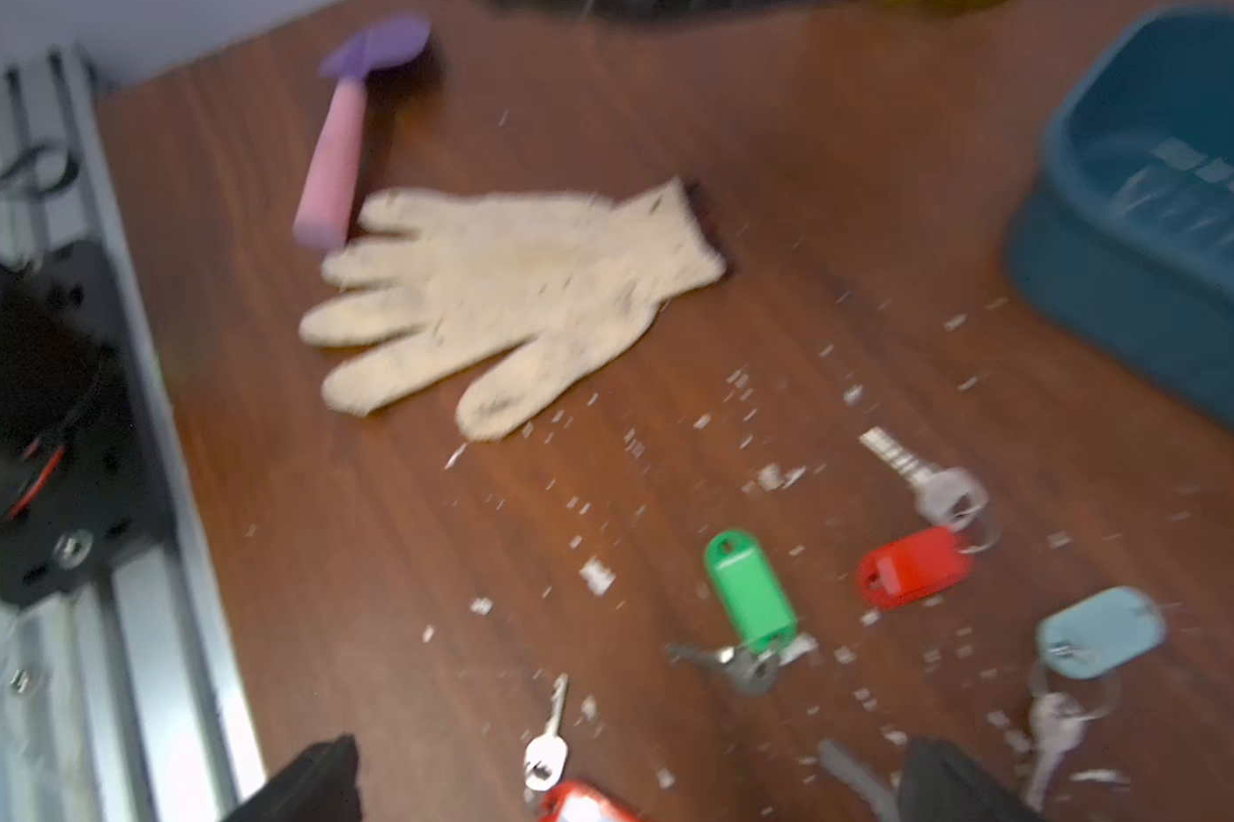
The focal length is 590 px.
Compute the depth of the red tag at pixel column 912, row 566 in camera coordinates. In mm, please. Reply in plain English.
The depth is 238 mm.

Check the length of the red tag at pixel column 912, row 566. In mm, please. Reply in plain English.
Somewhere around 44 mm.

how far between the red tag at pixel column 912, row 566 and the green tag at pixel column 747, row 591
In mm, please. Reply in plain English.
About 66 mm apart.

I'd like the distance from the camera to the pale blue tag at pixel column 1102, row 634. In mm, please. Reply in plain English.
Looks like 228 mm.

